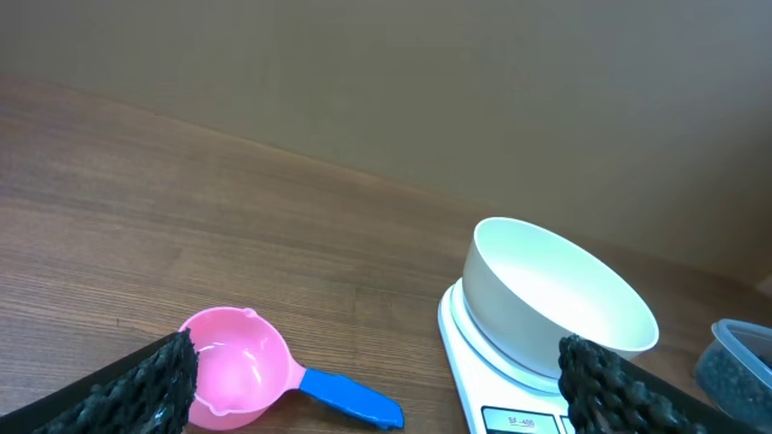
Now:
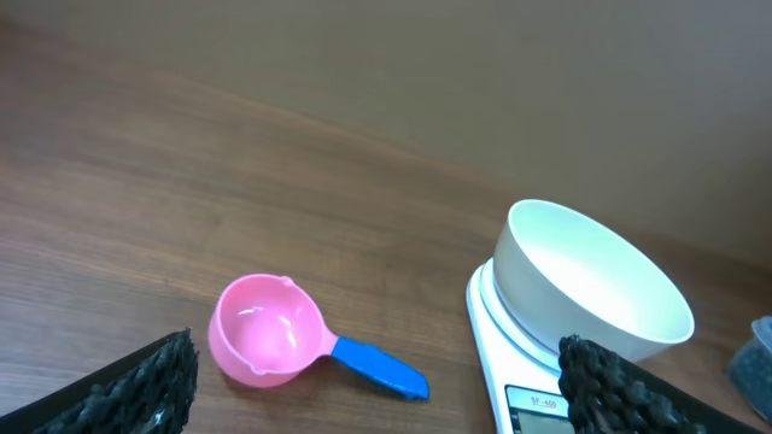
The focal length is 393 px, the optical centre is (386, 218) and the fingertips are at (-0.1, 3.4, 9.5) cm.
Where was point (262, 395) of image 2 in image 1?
out of view
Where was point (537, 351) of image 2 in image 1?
[512, 369]
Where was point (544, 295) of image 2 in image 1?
[515, 312]
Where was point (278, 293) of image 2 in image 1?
[240, 326]
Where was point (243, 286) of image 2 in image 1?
[203, 321]
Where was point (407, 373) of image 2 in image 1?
[380, 402]
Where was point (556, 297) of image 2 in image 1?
[526, 312]
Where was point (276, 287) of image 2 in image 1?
[239, 320]
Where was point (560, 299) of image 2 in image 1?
[530, 314]
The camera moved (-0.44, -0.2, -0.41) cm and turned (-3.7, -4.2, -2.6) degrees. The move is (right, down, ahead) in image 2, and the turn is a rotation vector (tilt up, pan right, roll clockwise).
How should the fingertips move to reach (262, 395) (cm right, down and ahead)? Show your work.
Match in image 1: out of view, so can't triangulate
Depth by eye ≈ 25.0 cm
Right of the camera ≈ -8.0 cm
Down from the camera ≈ 11.4 cm
From the fingertips = (right, down, depth) - fingertips = (-8.0, 11.4, 25.0) - (-0.1, 3.4, 9.5) = (-7.9, 8.0, 15.5) cm
Is that point where the fingertips would close? no
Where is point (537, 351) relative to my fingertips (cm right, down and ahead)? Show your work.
Match in image 1: (512, 369)
Lens distortion: small
With the camera's turn undone = (512, 369) rotated by (3.7, 4.2, 2.6) degrees = (535, 350)
Parallax in x = 535 - 537 = -2 px, too small to triangulate
Depth by eye ≈ 31.7 cm
Right of the camera ≈ 12.3 cm
Down from the camera ≈ 10.9 cm
From the fingertips = (right, down, depth) - fingertips = (12.3, 10.9, 31.7) - (-0.1, 3.4, 9.5) = (12.4, 7.5, 22.2) cm
Is that point where the fingertips would close? no
